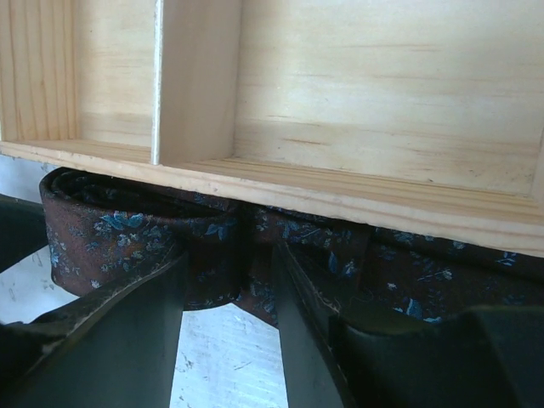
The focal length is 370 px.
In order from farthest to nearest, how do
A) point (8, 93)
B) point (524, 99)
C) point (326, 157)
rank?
point (8, 93), point (326, 157), point (524, 99)

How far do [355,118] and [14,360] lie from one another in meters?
0.125

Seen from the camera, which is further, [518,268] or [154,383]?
[518,268]

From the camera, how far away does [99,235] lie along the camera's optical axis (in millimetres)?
139

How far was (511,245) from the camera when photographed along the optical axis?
0.268 ft

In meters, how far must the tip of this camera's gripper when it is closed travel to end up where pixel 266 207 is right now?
0.022

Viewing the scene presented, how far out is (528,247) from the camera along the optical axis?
8.0 centimetres

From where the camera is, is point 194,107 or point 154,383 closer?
point 154,383

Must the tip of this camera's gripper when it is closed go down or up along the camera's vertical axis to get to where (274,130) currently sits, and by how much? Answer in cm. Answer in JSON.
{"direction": "up", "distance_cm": 4.8}

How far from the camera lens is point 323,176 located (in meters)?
0.126

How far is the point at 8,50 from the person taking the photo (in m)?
0.166

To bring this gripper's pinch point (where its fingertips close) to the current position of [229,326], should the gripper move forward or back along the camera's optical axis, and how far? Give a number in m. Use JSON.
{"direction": "forward", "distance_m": 0.036}

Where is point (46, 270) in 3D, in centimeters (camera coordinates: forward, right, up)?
(25.6, -16.6, -4.9)

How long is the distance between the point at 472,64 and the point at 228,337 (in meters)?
0.155

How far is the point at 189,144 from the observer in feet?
0.444

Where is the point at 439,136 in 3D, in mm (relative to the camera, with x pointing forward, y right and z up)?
(126, 54, 22)

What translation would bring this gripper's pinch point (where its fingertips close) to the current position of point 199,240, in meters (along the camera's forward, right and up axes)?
(-0.008, -0.011, 0.004)

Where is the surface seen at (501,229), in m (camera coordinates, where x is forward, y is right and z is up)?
(0.082, 0.048, -0.005)

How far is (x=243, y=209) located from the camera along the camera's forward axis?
0.152m

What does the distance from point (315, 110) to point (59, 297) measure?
22.9cm

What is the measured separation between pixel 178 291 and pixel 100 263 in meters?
0.043

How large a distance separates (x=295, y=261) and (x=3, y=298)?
30.5 cm

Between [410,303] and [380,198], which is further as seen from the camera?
[410,303]

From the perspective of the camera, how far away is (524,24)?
0.112m

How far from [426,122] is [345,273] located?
5.7 centimetres

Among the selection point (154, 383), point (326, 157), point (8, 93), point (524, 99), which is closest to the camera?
point (154, 383)

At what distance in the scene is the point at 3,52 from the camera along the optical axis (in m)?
0.164
